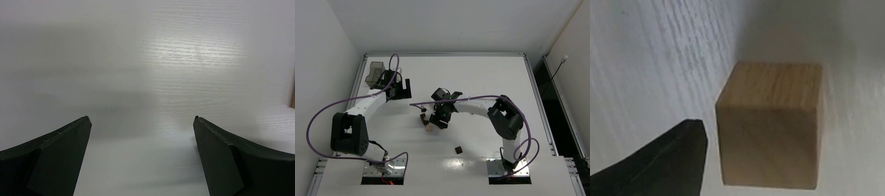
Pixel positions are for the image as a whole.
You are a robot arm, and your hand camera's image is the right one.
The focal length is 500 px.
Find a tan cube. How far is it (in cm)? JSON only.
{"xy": [769, 125], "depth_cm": 14.4}
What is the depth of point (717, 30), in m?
0.162
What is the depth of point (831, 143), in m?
0.178
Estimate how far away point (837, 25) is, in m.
0.159
